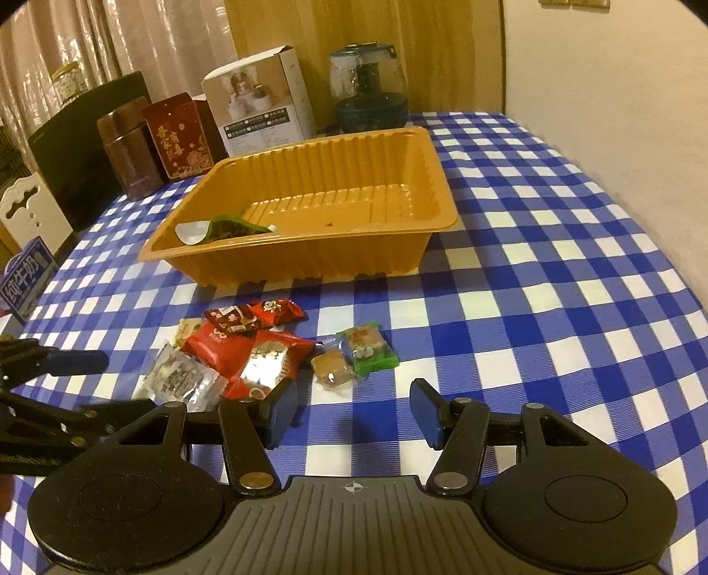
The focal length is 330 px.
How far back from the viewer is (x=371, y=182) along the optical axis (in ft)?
1.234

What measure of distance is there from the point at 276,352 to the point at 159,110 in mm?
516

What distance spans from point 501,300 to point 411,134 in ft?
0.724

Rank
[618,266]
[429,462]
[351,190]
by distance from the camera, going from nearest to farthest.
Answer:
[429,462]
[618,266]
[351,190]

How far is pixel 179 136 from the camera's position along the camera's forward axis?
0.470m

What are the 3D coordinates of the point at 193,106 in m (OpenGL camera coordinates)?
(-0.267, 0.335, -0.433)

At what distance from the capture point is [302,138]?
18.43 inches

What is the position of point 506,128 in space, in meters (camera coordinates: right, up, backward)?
(0.273, 0.315, -0.480)

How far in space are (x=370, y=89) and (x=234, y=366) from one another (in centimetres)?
44.0

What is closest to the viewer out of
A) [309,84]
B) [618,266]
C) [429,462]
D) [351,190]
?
[429,462]

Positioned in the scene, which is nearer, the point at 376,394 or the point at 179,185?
the point at 376,394

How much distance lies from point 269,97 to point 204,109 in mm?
144

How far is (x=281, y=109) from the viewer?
16.84 inches

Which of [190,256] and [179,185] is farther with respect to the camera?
[179,185]

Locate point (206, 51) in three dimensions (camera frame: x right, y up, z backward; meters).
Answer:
(-0.641, 1.116, -1.018)

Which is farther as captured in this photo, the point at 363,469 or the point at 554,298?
the point at 554,298

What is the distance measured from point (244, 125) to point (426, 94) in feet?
1.138

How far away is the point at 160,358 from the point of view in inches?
8.99

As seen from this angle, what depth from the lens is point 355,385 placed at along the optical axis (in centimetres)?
20.8

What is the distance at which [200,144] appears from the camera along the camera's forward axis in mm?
487

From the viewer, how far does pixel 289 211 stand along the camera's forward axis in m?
0.375

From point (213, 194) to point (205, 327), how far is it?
0.197 meters

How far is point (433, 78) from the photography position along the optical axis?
0.506m
